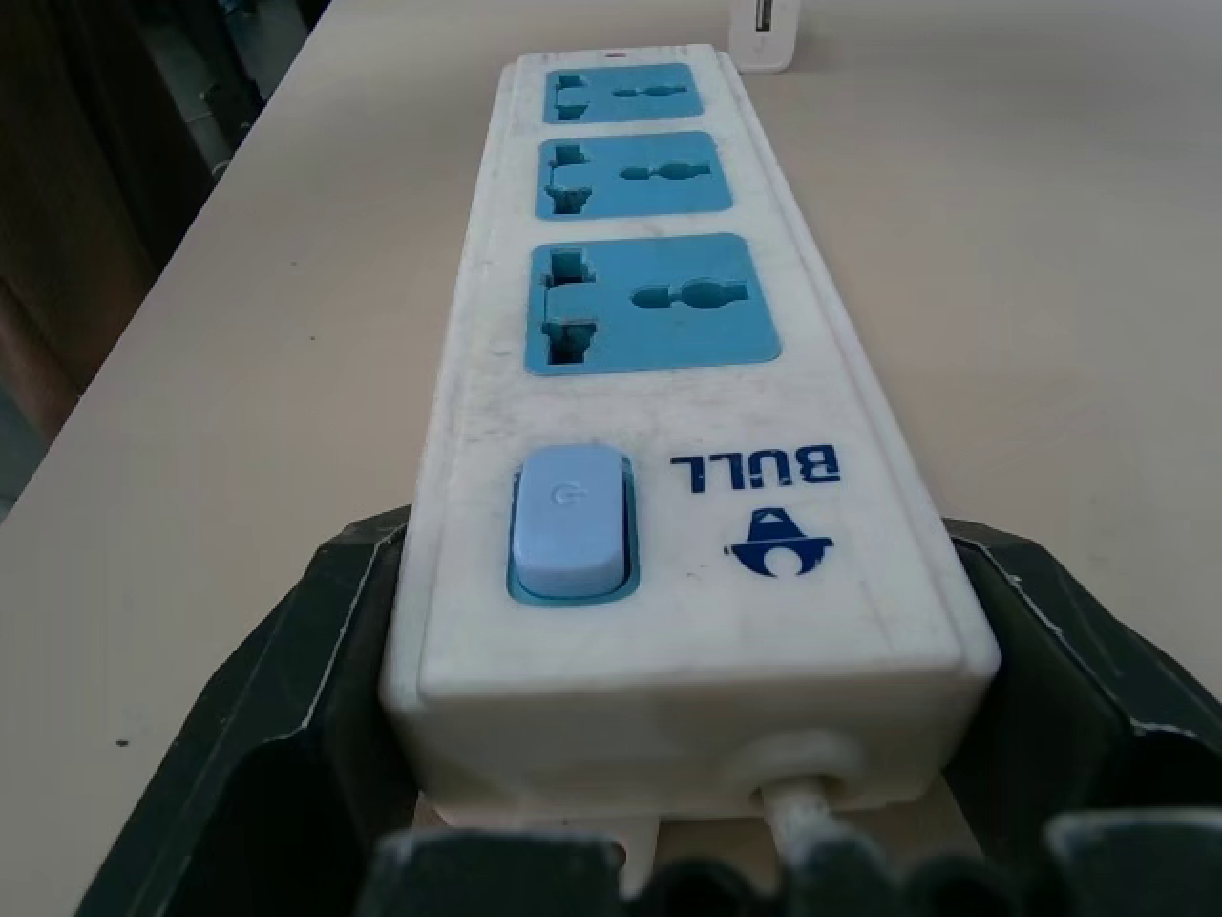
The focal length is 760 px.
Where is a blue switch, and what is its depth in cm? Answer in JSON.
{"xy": [569, 545], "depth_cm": 7.1}
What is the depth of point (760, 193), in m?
0.130
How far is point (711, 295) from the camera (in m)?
0.110
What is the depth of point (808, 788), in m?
0.072
